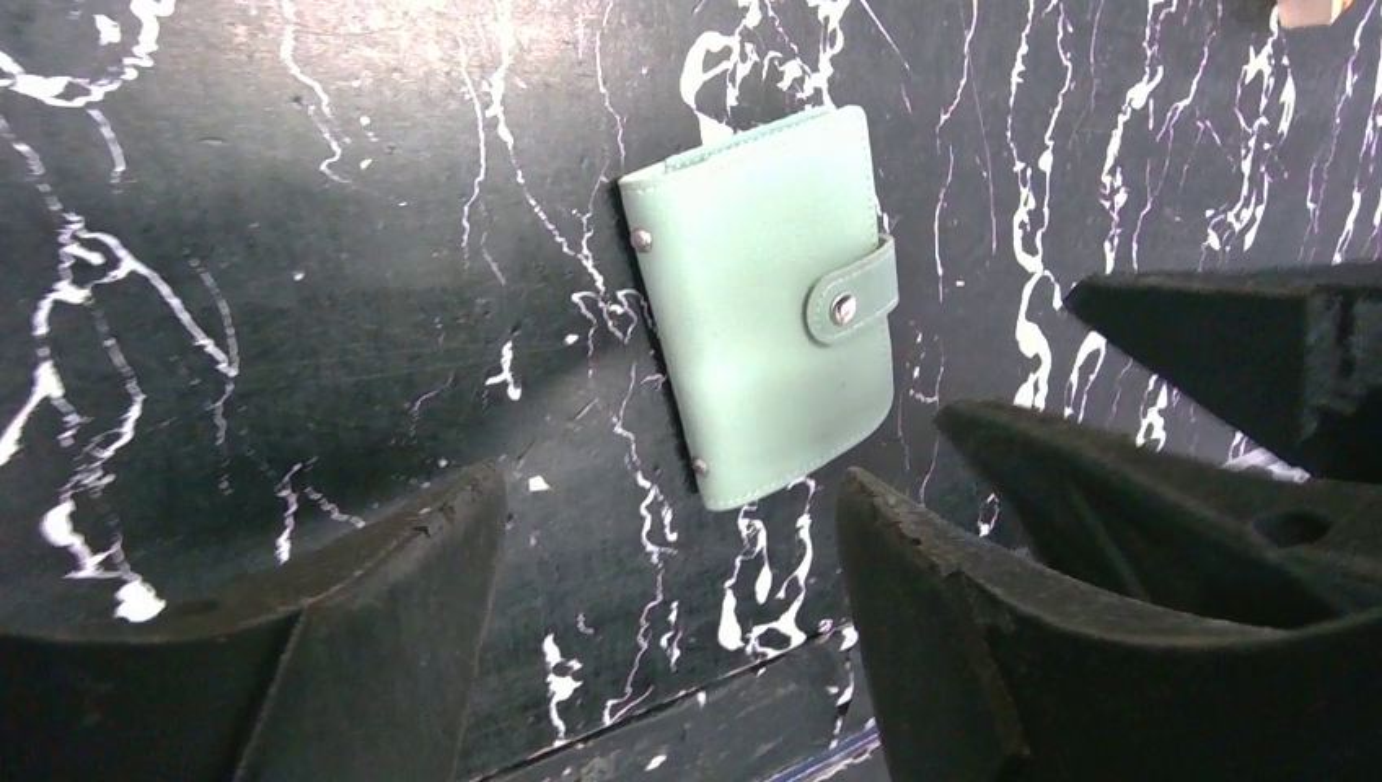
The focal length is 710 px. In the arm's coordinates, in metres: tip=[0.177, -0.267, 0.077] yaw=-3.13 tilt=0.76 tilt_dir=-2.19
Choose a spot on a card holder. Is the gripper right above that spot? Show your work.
Card holder: at (760, 245)
Where the gripper would land: (566, 407)
Error right in the picture: about 0.052 m
Error up in the picture: about 0.044 m
Picture right, in the arm's axes = (cos(yaw), sin(yaw)) = (cos(-3.13), sin(-3.13)) = (-1.000, -0.012)
Picture up, in the arm's axes = (-sin(yaw), cos(yaw)) = (0.012, -1.000)
Move = error right * picture right + error up * picture up = 0.052 * (-1.000, -0.012) + 0.044 * (0.012, -1.000) = (-0.051, -0.045) m
New position = tip + move = (0.177, -0.267) + (-0.051, -0.045) = (0.126, -0.312) m
Distance to move = sqrt((-0.051)^2 + (-0.045)^2) = 0.068 m
Lined up (within 0.02 m)? 0.068 >= 0.02, so no
